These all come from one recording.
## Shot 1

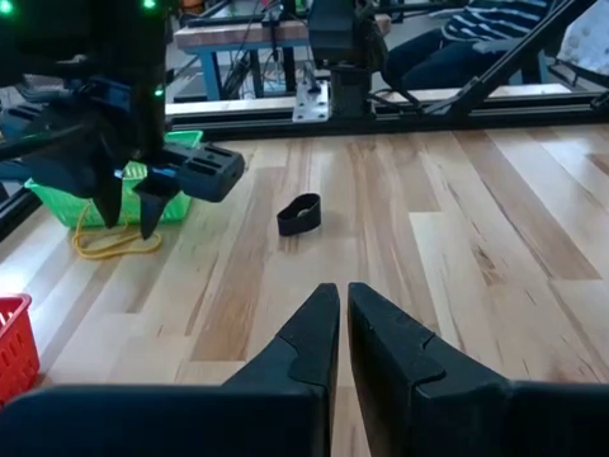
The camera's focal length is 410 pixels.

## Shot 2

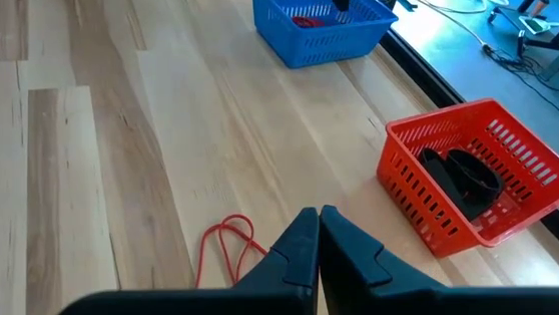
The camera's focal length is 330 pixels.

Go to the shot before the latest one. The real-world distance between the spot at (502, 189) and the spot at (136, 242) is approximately 14.6 inches.
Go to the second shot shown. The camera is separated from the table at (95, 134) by 10.2 inches.
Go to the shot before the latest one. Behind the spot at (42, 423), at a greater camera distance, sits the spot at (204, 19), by 62.2 inches.
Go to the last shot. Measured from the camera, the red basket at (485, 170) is 10.9 inches away.
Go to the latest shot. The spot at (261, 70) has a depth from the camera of 14.1 inches.
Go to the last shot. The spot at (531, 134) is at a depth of 11.4 inches.
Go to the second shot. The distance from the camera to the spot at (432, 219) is 9.4 inches.
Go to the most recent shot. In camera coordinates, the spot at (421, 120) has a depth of 10.7 inches.
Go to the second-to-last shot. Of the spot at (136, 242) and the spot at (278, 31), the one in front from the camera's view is the spot at (136, 242).
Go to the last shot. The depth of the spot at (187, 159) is 10.4 inches.
